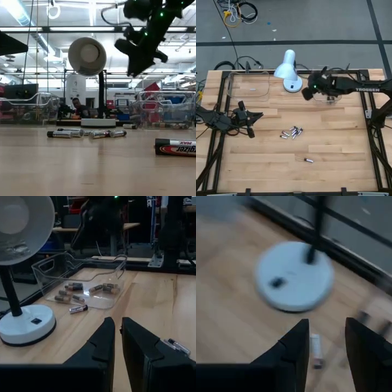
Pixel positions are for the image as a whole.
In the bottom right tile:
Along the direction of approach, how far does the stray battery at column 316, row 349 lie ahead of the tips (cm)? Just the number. 12.2
